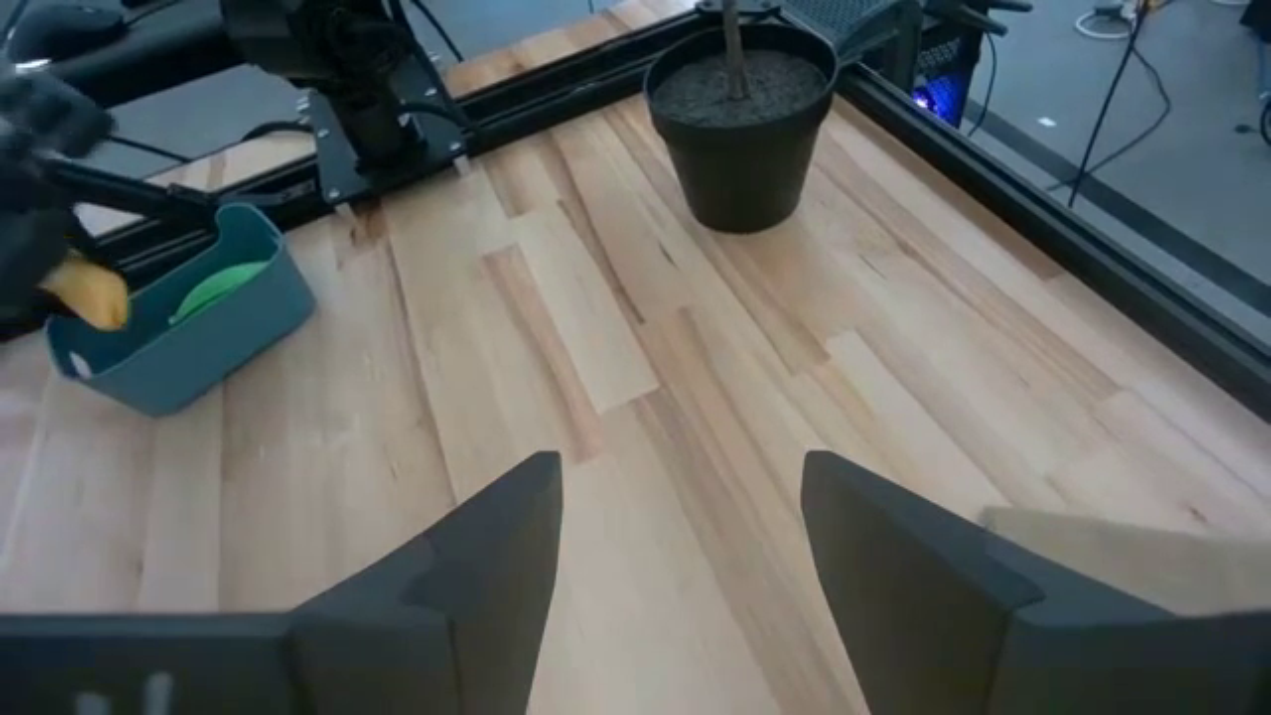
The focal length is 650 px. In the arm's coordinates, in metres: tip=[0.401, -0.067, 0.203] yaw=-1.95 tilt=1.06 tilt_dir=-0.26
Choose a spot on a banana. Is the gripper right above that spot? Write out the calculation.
Banana: at (90, 294)
Where the gripper would land: below the image
Offset right in the image ≈ -0.358 m
Offset up in the image ≈ 0.214 m
Image right, in the arm's axes = (cos(yaw), sin(yaw)) = (cos(-1.95), sin(-1.95)) = (-0.370, -0.929)
Image up, in the arm's axes = (-sin(yaw), cos(yaw)) = (0.929, -0.370)
Move = offset right × image right + offset up × image up = -0.358 × (-0.370, -0.929) + 0.214 × (0.929, -0.370) = (0.331, 0.253) m
New position = tip + move = (0.401, -0.067) + (0.331, 0.253) = (0.732, 0.186) m
Length of the move = √(0.331² + 0.253²) = 0.417 m
Lined up (within 0.02 m)? 0.417 ≥ 0.02, so no
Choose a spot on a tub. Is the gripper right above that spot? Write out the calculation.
Tub: at (189, 348)
Where the gripper would land: below the image
Offset right in the image ≈ -0.327 m
Offset up in the image ≈ 0.209 m
Image right, in the arm's axes = (cos(yaw), sin(yaw)) = (cos(-1.95), sin(-1.95)) = (-0.370, -0.929)
Image up, in the arm's axes = (-sin(yaw), cos(yaw)) = (0.929, -0.370)
Move = offset right × image right + offset up × image up = -0.327 × (-0.370, -0.929) + 0.209 × (0.929, -0.370) = (0.315, 0.226) m
New position = tip + move = (0.401, -0.067) + (0.315, 0.226) = (0.716, 0.159) m
Length of the move = √(0.315² + 0.226²) = 0.388 m
Lined up (within 0.02 m)? 0.388 ≥ 0.02, so no
